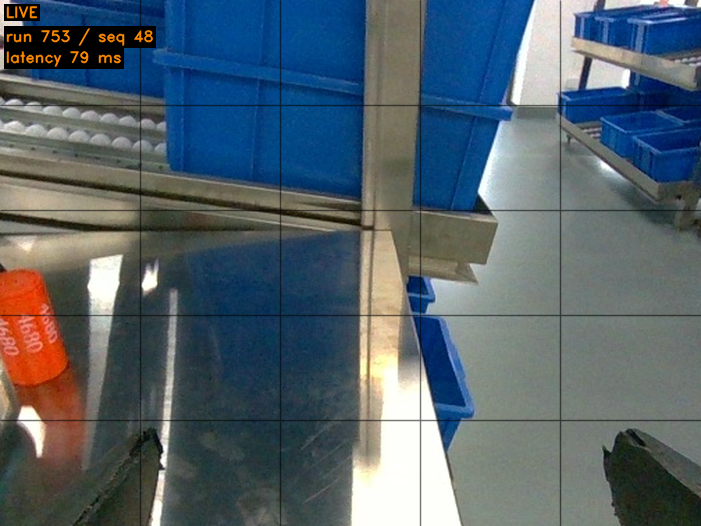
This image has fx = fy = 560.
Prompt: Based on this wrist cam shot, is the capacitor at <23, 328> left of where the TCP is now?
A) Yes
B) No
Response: A

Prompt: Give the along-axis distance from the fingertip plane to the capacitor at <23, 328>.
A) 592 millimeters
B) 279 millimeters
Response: B

